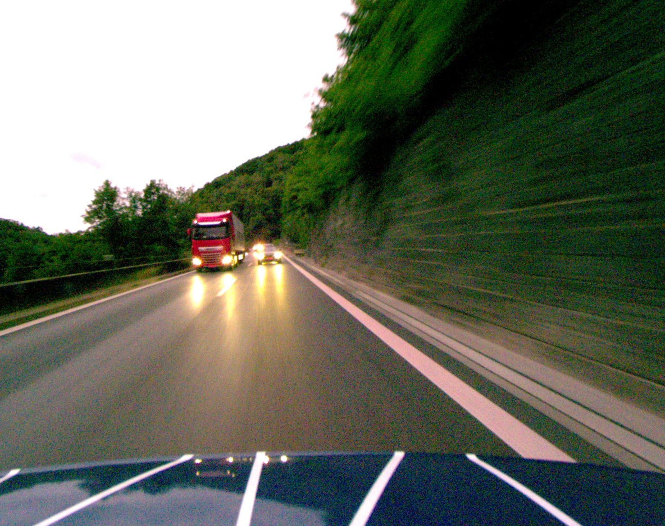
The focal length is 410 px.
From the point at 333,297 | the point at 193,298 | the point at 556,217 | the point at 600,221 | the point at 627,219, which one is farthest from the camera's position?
the point at 193,298

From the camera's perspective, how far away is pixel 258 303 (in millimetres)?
11011

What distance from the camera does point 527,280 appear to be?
564 centimetres

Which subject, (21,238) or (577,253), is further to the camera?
(21,238)

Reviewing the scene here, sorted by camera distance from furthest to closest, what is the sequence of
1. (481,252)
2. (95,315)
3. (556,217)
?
(95,315), (481,252), (556,217)

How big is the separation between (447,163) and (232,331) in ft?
18.1

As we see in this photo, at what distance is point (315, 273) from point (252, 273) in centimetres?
458

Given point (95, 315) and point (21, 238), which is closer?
point (95, 315)

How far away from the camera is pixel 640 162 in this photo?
4384mm

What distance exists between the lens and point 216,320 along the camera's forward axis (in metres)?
8.89

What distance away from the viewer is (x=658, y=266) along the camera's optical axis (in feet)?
13.0

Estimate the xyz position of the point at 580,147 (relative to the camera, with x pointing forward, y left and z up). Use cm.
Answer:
(525, -276, 134)

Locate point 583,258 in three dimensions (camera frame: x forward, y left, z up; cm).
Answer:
(479, -252, 6)

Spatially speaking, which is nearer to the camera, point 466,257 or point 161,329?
point 466,257

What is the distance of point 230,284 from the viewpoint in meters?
16.8

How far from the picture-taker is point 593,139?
16.6ft

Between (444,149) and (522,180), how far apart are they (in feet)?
11.0

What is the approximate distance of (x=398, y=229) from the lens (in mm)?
11445

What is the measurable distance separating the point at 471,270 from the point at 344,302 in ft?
14.5

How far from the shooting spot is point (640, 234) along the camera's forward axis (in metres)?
4.19

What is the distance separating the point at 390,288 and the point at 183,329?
537cm

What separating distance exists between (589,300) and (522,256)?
1338mm

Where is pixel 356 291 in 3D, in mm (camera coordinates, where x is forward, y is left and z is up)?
(12953, -599, -862)
